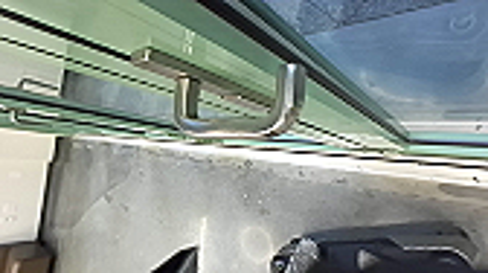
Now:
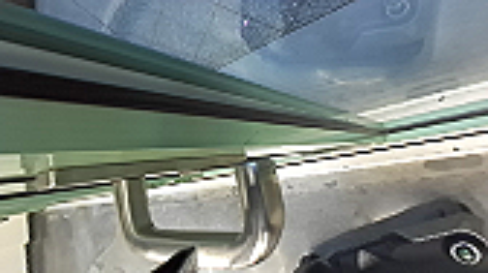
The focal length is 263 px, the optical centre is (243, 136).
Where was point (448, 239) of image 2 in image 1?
[436, 254]
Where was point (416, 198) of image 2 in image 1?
[420, 215]
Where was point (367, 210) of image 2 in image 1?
[368, 213]
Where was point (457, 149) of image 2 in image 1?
[476, 179]
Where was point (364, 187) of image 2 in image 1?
[373, 192]
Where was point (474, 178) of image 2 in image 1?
[484, 211]
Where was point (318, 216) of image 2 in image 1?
[319, 207]
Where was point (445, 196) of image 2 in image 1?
[449, 220]
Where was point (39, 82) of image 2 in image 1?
out of view
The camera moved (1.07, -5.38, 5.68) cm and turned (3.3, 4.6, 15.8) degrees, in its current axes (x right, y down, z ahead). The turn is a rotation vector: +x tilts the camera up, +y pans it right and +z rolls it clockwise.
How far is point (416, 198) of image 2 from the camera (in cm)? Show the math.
In image 1: (420, 215)
Lens distortion: small
With the camera's turn undone = (420, 215) rotated by (-3.3, -4.6, -15.8) degrees = (409, 180)
Parallax in y = 180 - 198 = -18 px
Pixels from centre = 180 - 136 = 44 px
Depth = (focal length × move down - pixels from centre × move ahead) / parallax = (263 × (-5.38) - 44 × 5.68) / (-18) = (-1414.94 - 249.92) / (-18) = -1664.86 / (-18) = 92.5 cm
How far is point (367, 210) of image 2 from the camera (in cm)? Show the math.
In image 1: (368, 213)
Lens distortion: small
With the camera's turn undone = (368, 213) rotated by (-3.3, -4.6, -15.8) degrees = (362, 193)
Parallax in y = 193 - 210 = -17 px
Pixels from centre = 193 - 136 = 57 px
Depth = (focal length × move down - pixels from centre × move ahead) / parallax = (263 × (-5.38) - 57 × 5.68) / (-17) = (-1414.94 - 323.76) / (-17) = -1738.7 / (-17) = 102.3 cm
